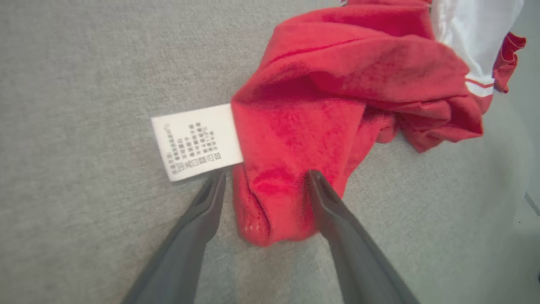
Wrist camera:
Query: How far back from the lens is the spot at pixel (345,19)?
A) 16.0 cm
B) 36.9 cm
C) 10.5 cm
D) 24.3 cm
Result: C
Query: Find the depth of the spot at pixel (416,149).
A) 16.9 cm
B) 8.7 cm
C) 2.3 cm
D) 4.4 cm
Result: A
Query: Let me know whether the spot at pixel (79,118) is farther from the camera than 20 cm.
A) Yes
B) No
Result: B
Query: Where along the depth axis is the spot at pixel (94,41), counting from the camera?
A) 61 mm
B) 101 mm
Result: B
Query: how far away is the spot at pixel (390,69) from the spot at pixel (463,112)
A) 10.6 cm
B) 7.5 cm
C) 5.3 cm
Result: B
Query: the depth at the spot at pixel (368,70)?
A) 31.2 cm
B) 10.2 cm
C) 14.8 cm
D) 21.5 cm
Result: B
